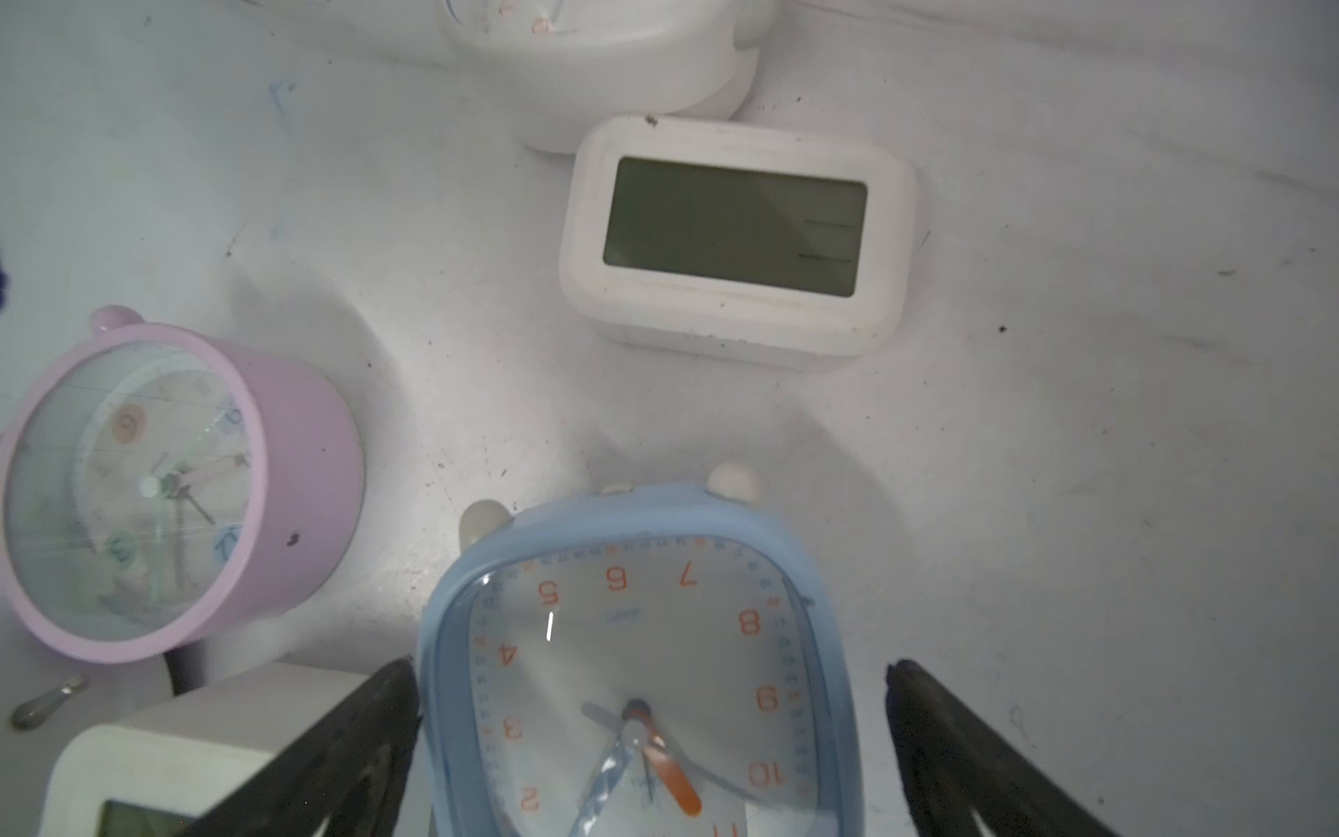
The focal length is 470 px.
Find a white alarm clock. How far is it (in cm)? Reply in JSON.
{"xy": [736, 234], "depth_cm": 12.3}
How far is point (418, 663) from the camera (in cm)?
9.8
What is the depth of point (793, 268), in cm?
12.1
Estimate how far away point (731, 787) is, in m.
0.102
